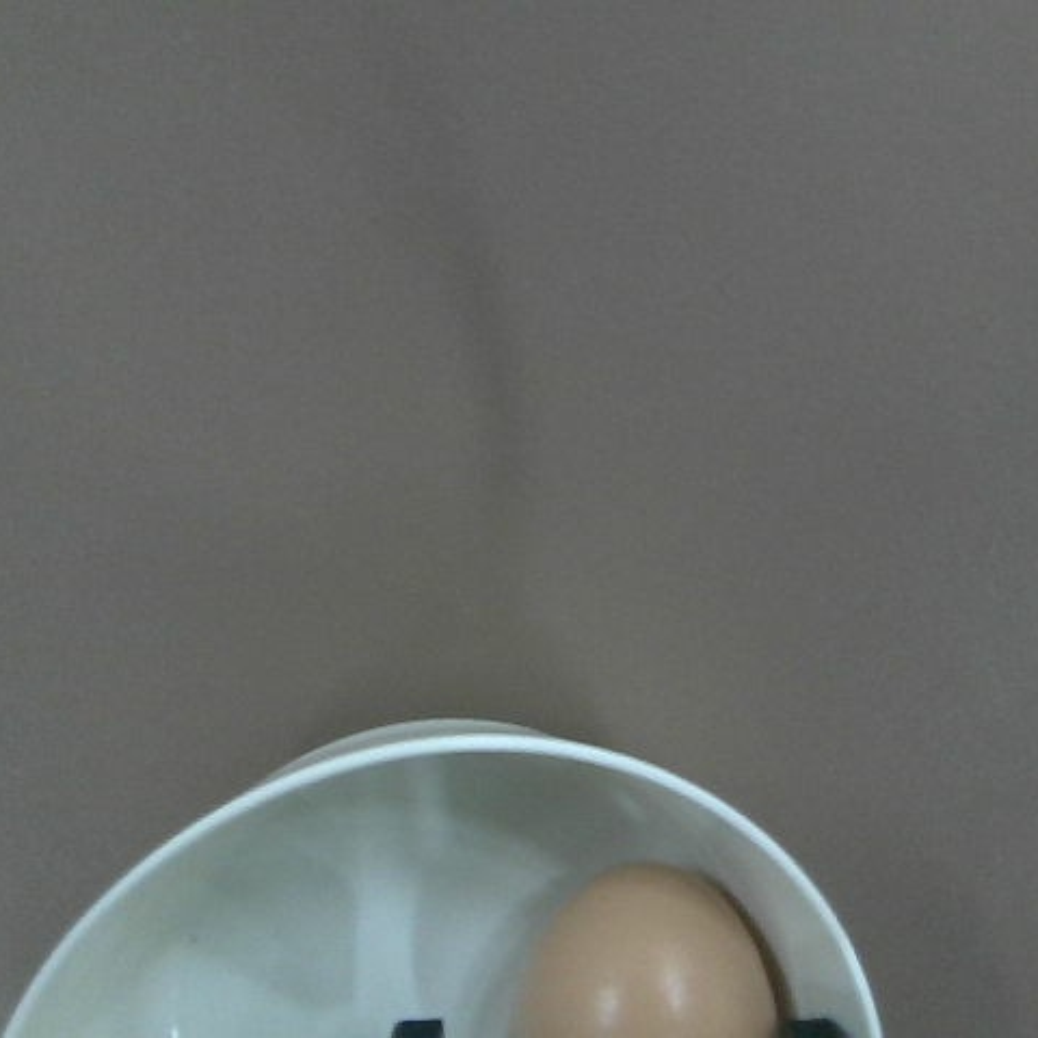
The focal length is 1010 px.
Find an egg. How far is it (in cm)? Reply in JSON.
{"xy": [651, 956], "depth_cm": 15.2}
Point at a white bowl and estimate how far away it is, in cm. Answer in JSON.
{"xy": [377, 887], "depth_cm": 17.5}
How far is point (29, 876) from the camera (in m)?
0.179
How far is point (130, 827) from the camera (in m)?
0.178
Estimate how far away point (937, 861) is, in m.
0.185
